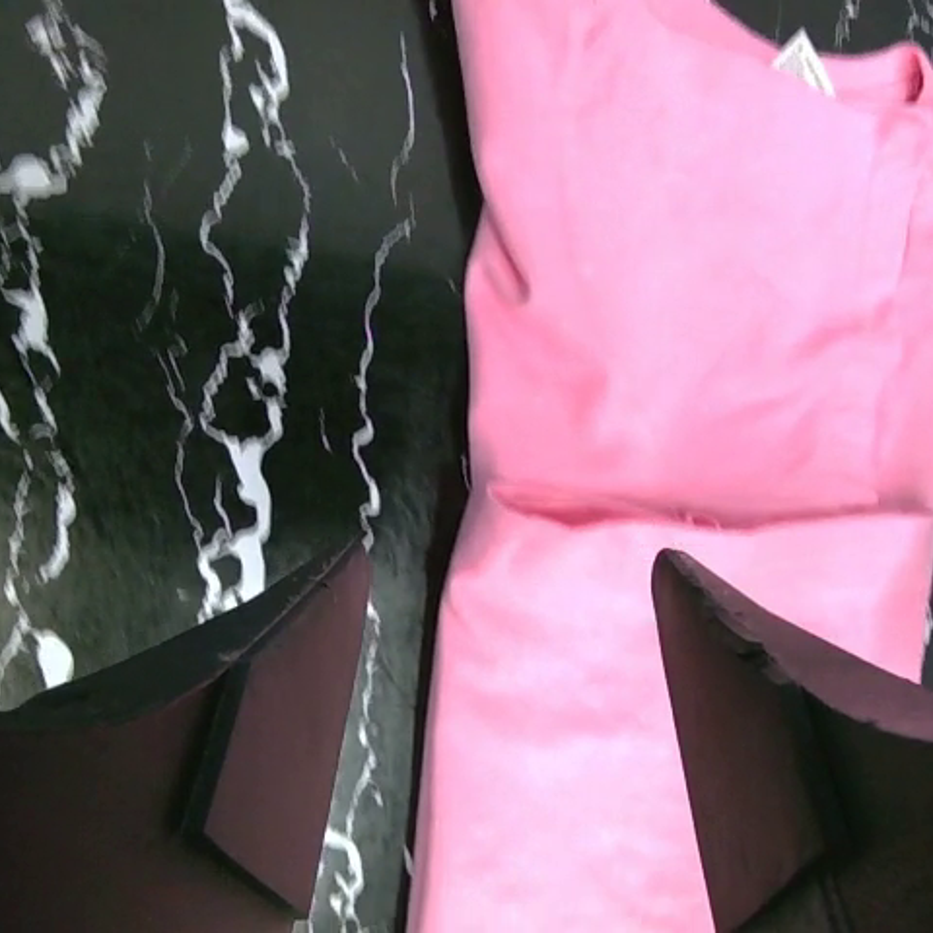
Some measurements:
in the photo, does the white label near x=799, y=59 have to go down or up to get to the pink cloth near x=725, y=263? Down.
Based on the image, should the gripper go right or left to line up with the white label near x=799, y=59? Right.
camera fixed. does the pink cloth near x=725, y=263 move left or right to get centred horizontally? Left.
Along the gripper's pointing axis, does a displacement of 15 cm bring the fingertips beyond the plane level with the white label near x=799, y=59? No.
